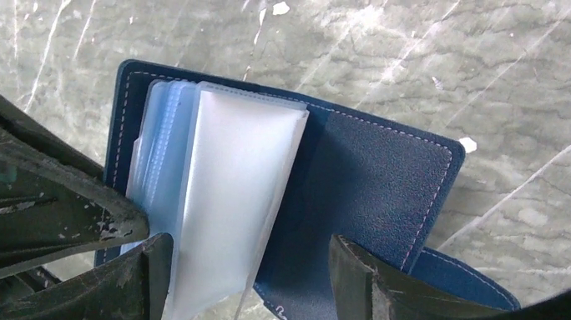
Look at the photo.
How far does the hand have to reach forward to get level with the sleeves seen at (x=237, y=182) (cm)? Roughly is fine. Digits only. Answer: 1
